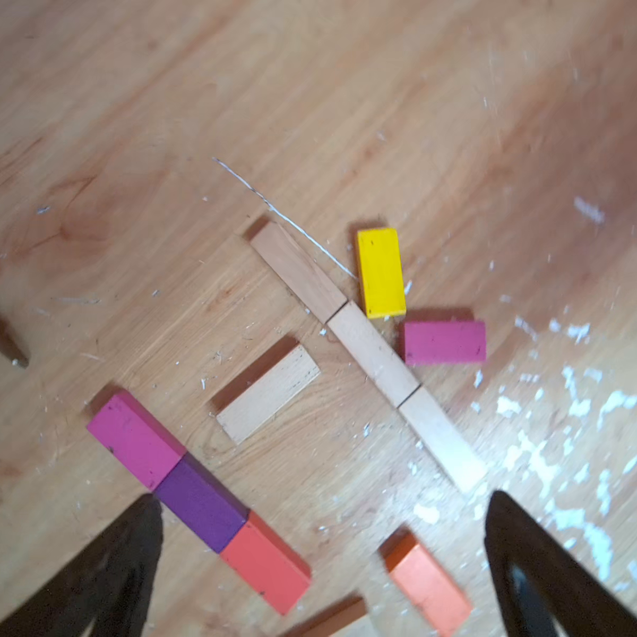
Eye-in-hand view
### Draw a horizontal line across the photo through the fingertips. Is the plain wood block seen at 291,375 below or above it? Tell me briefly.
The plain wood block seen at 291,375 appears above the fingertips in the photo.

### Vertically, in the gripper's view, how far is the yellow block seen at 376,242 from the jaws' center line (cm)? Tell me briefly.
Move 1.2 cm up.

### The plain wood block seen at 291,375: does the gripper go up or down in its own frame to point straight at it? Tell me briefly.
It's down.

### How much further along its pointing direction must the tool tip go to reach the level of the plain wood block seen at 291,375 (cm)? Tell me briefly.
About 13.9 cm, forward only.

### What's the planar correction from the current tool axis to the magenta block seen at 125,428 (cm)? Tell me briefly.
The gripper should go 13.3 cm left and 8.7 cm down.

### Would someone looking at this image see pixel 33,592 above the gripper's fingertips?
No.

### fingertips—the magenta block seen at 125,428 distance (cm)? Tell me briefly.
The gap is 19.7 cm.

